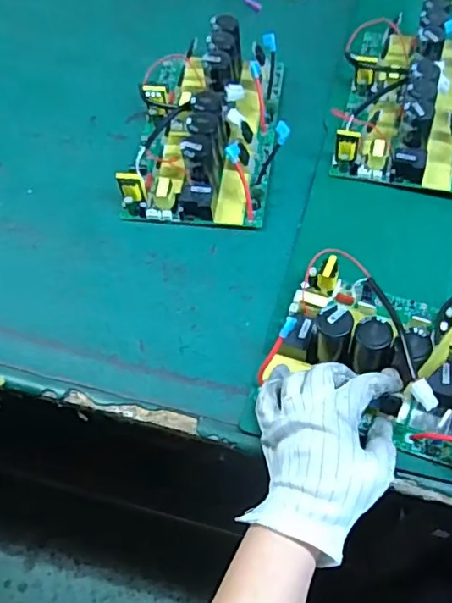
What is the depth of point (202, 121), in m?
0.521
